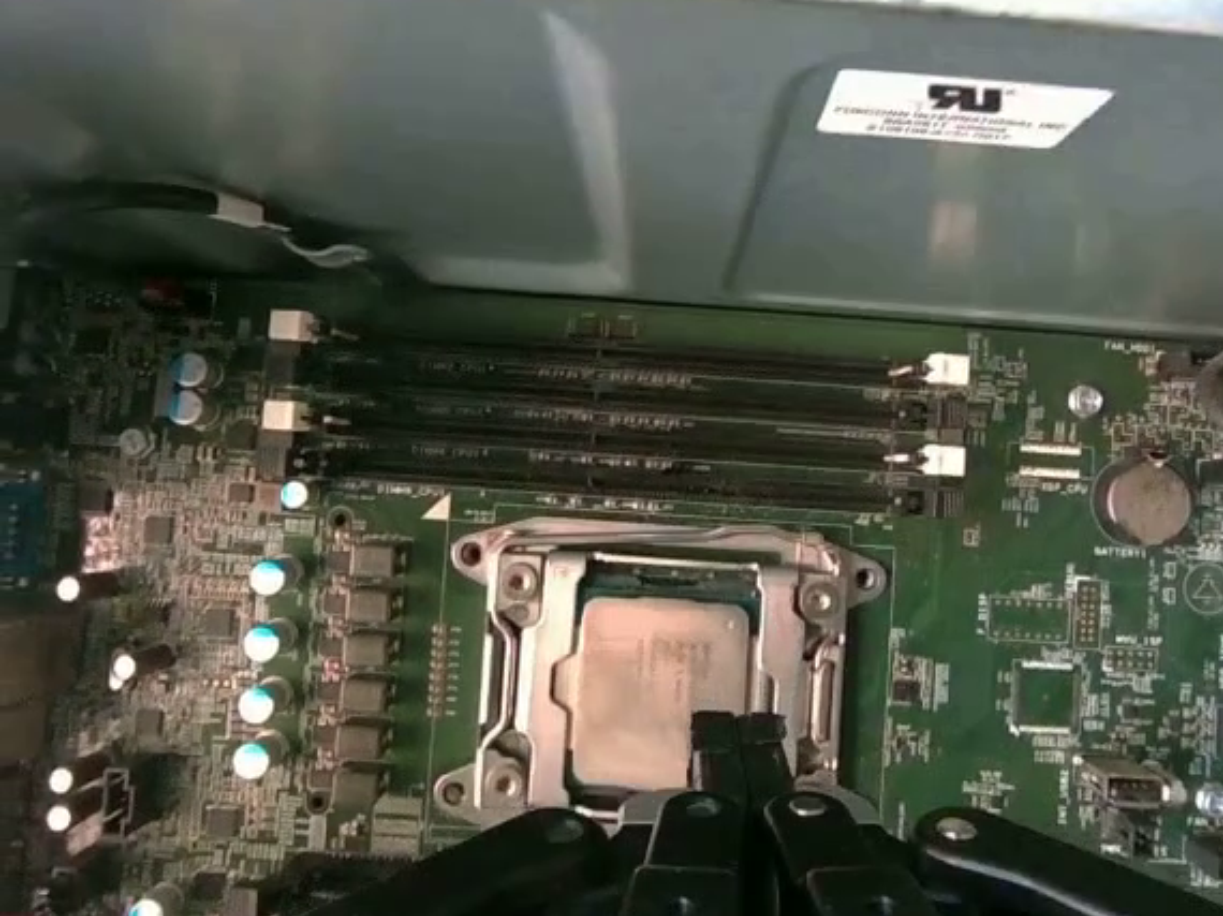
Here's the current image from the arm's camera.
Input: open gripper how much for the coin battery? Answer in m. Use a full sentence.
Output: The width across the coin battery works out to 0.022 m.
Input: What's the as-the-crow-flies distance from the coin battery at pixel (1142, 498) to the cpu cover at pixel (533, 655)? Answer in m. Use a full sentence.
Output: distance from the coin battery to the cpu cover is roughly 0.148 m
